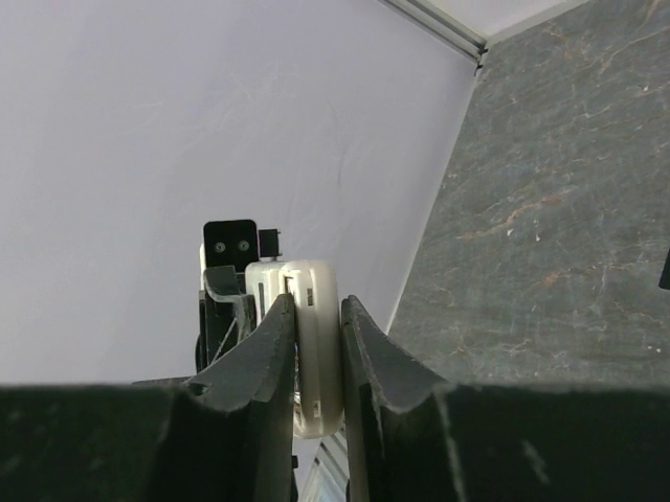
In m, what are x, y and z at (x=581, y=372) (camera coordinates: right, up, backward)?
(0.235, -0.116, -0.433)

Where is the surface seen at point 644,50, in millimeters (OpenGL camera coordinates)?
(333, 216, -491)

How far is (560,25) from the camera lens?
62.0 cm

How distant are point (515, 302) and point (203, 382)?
51.3cm

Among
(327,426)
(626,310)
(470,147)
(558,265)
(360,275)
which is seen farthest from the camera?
(360,275)

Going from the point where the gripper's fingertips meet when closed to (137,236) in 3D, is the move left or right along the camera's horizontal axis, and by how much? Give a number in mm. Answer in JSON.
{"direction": "left", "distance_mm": 286}

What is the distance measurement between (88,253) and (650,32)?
29.35 inches

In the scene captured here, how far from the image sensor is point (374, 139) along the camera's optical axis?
2.569 feet

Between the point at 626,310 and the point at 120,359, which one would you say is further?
the point at 120,359

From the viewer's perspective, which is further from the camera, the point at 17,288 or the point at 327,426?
the point at 17,288

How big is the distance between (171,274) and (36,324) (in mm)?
193

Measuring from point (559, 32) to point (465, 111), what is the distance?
0.596 ft

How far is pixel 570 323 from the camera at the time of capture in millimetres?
461

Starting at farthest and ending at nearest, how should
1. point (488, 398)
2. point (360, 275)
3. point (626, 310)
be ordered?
point (360, 275)
point (626, 310)
point (488, 398)

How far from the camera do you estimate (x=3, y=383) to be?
608 millimetres

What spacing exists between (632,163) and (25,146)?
0.73 metres

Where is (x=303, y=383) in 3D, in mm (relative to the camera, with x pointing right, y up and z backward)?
(-9, -38, -129)

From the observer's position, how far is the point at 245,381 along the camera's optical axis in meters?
0.08

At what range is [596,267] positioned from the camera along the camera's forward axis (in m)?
0.46

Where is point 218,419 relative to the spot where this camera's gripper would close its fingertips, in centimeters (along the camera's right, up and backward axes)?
(-0.7, 0.1, 10.6)

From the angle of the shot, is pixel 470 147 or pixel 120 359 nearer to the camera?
pixel 120 359

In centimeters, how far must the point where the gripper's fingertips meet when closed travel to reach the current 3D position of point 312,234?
61.2

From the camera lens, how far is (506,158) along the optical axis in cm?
62.8

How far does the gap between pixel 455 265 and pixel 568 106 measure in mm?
246

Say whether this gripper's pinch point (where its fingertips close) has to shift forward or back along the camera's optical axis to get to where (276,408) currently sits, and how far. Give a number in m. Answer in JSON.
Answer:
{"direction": "back", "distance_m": 0.076}

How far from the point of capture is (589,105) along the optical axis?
0.53 meters

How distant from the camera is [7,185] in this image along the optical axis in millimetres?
590
